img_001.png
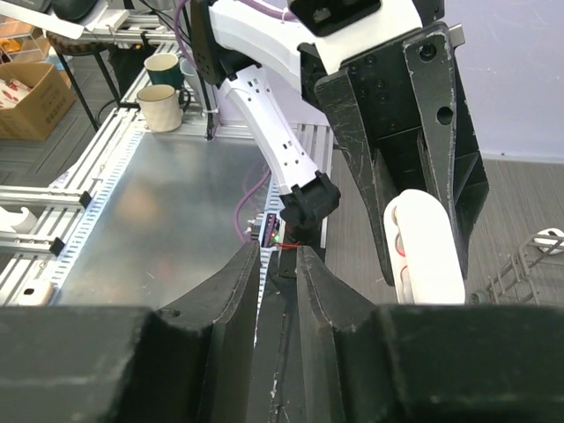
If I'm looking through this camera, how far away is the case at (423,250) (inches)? 6.0 inches
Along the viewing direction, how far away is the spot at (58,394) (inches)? 1.2 inches
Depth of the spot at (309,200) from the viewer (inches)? 21.1 inches
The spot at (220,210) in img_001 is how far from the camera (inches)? 27.5 inches
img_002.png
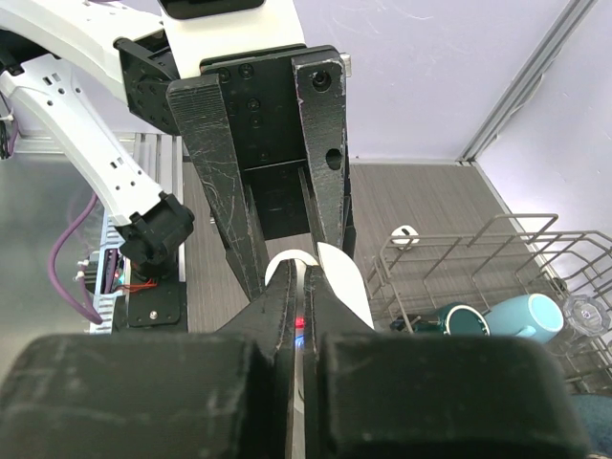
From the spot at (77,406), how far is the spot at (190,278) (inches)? 22.9 inches
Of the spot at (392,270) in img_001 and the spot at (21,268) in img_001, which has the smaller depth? the spot at (392,270) in img_001
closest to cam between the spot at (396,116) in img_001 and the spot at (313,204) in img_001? the spot at (396,116) in img_001
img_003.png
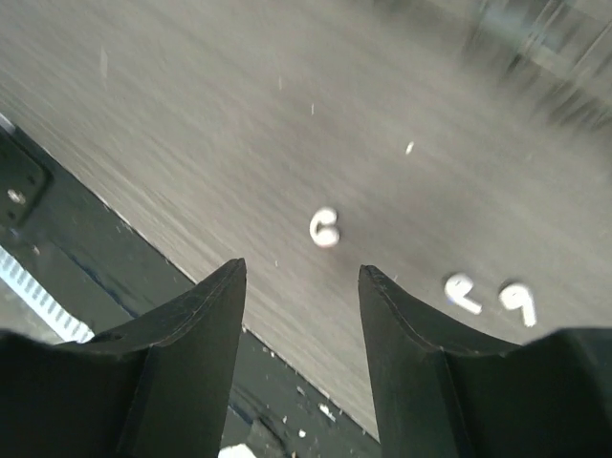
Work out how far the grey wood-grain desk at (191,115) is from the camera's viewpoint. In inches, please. 12.3 inches
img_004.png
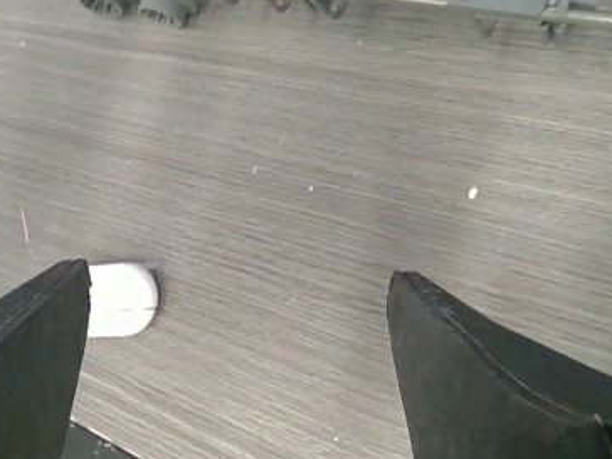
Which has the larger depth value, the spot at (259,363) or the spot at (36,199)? the spot at (36,199)
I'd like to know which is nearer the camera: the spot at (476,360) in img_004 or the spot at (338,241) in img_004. the spot at (476,360) in img_004
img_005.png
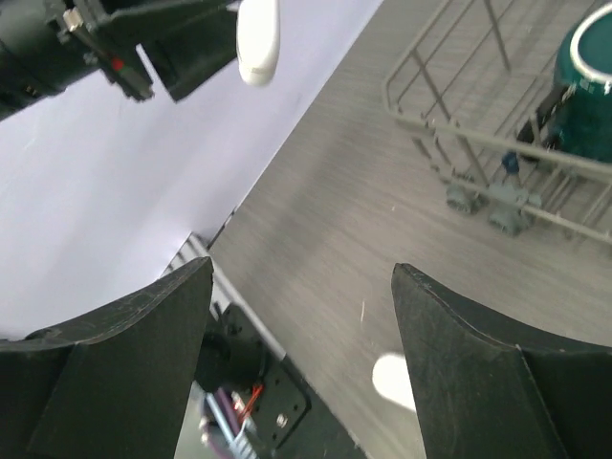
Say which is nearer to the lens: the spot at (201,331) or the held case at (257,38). the spot at (201,331)
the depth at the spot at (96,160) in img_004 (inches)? 15.5 inches
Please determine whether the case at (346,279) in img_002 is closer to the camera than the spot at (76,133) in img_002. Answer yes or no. yes
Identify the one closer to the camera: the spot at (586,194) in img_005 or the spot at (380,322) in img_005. the spot at (586,194) in img_005
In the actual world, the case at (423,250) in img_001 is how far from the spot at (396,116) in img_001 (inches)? 3.6 inches
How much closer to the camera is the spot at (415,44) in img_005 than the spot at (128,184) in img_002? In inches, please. 5.6 inches
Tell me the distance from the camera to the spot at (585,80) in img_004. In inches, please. 11.6 inches
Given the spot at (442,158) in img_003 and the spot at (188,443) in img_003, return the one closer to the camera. the spot at (188,443) in img_003
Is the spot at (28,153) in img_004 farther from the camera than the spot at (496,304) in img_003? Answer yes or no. yes
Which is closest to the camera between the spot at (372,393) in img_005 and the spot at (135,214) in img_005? the spot at (372,393) in img_005
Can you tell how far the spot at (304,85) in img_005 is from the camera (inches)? 27.1 inches
